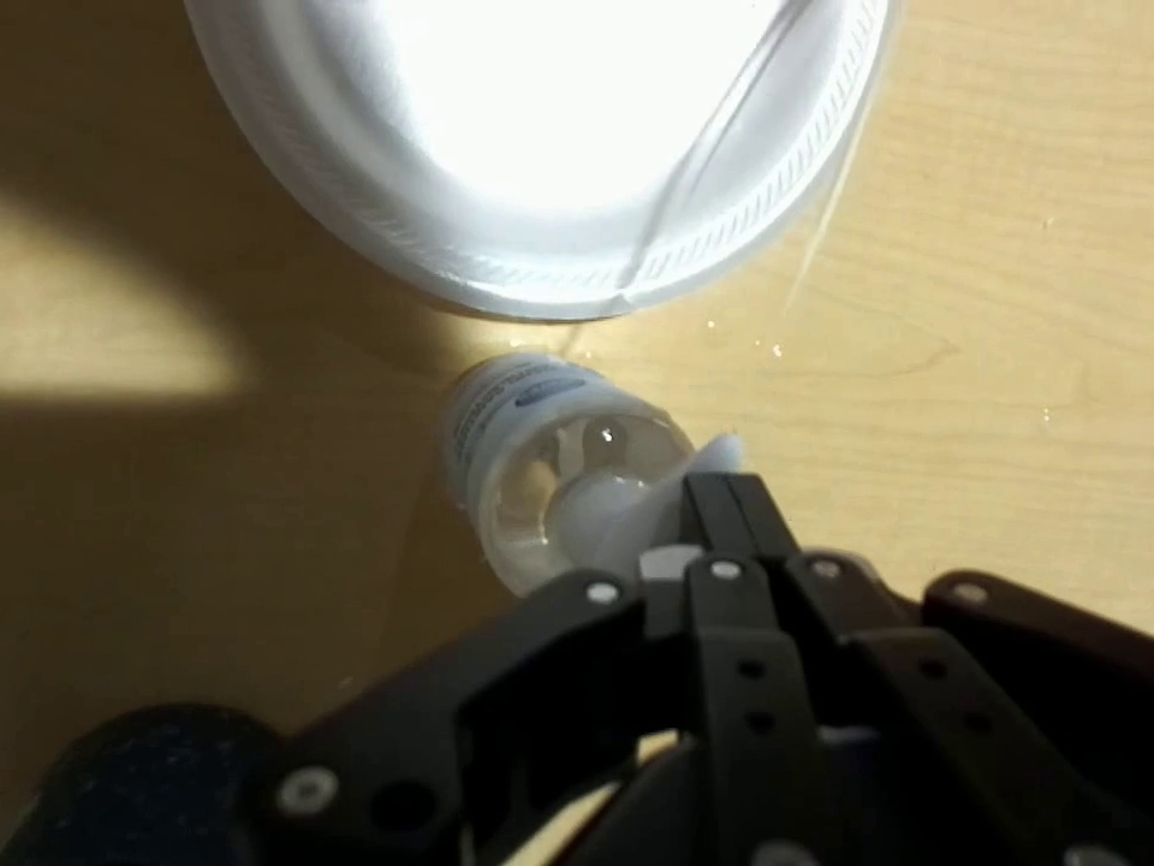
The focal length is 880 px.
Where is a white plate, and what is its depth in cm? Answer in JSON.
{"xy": [546, 148], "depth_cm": 28.5}
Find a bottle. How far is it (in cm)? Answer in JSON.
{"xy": [567, 455], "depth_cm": 21.6}
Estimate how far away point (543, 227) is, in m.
0.285
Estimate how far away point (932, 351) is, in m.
0.339
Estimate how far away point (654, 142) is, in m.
0.292
